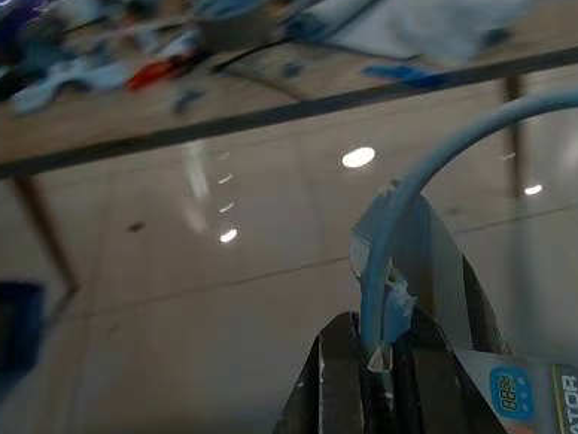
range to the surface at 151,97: 0.536 m
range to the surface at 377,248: 0.091 m
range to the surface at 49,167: 0.517 m
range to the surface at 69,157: 0.511 m
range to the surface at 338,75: 0.509 m
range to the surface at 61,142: 0.511 m
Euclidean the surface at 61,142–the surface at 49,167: 0.024 m
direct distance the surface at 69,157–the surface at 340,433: 0.482 m
